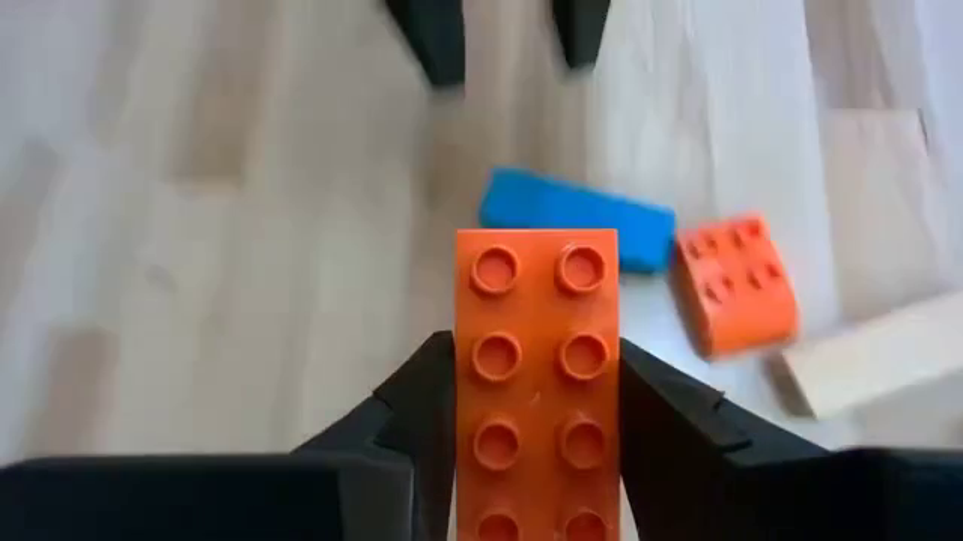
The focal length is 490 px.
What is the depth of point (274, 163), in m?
0.237
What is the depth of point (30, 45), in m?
0.281
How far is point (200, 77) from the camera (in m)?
0.258
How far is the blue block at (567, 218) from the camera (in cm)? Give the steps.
Real span ≈ 7.6 cm
Edge pixels: (484, 197), (672, 246)
Span in pixels = √((672 - 484)² + (246 - 197)²) = 194 px
Depth = focal length · real span / span in pixels = 490 · 7.6 / 194 = 19.2 cm
